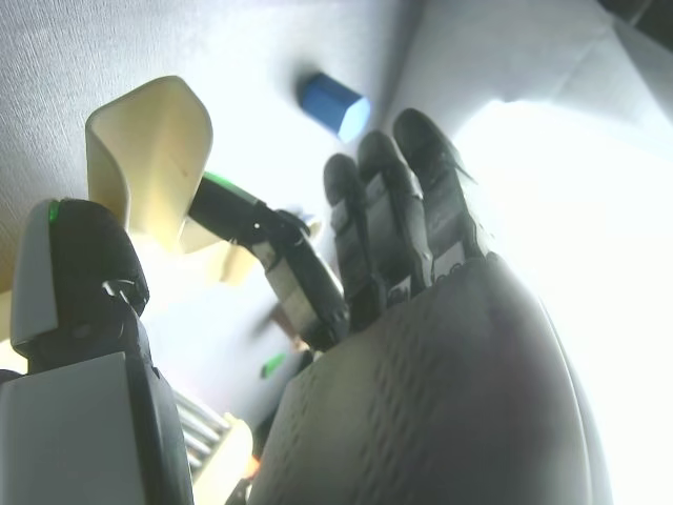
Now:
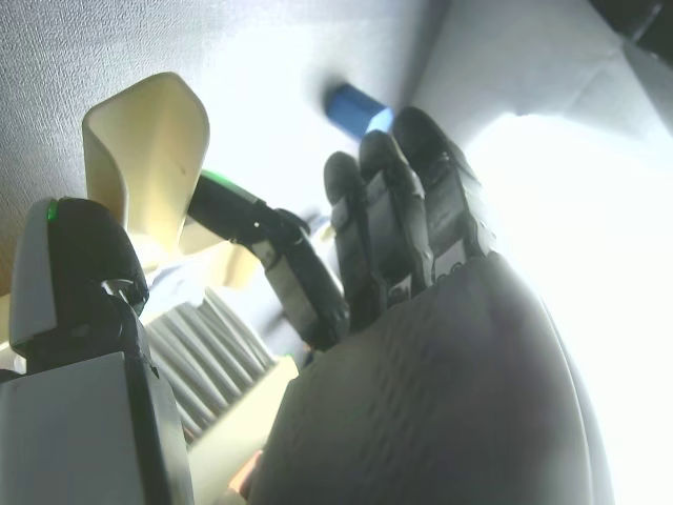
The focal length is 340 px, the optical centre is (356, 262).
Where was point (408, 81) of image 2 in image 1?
[389, 70]
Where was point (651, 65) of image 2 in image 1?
[644, 45]
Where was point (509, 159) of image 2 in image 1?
[498, 149]
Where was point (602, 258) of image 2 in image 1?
[597, 250]
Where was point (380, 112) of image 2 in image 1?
[356, 101]
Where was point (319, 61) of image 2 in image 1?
[286, 48]
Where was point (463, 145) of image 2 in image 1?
[449, 136]
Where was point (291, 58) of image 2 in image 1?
[254, 45]
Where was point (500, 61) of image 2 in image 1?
[484, 45]
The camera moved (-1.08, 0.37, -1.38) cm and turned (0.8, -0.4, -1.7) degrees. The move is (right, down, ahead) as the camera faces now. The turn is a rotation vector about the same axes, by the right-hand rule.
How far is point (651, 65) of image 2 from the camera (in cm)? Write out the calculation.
In image 1: (644, 45)
Lens distortion: too large to triangulate
Depth ≈ 23.5 cm
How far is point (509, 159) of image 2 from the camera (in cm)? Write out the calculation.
In image 1: (498, 149)
Lens distortion: small
Corrected for the turn = (498, 149) rotated by (-0.8, 0.4, 1.7) degrees = (503, 158)
Disparity in x = 503 - 509 = -6 px, too small to triangulate
Depth ≈ 29.3 cm
